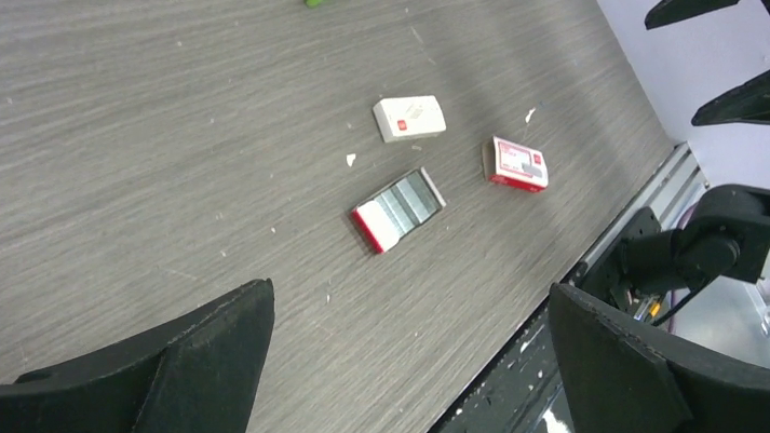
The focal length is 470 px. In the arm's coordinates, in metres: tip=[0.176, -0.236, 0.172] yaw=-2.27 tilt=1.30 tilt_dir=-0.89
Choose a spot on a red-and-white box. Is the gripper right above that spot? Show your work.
Red-and-white box: pixel (514, 163)
Where the gripper would land: (255, 345)
Error right in the picture ≈ 0.205 m
Error up in the picture ≈ 0.177 m
Picture right, in the arm's axes = (cos(yaw), sin(yaw)) = (cos(-2.27), sin(-2.27)) = (-0.644, -0.765)
Picture up, in the arm's axes = (-sin(yaw), cos(yaw)) = (0.765, -0.644)
Move = error right · picture right + error up · picture up = 0.205 · (-0.644, -0.765) + 0.177 · (0.765, -0.644) = (0.003, -0.271) m
Goal = tip + move = (0.176, -0.236) + (0.003, -0.271) = (0.179, -0.507) m
Distance to move = √(0.003² + (-0.271)²) = 0.271 m
Lined up (within 0.02 m)? 0.271 ≥ 0.02, so no
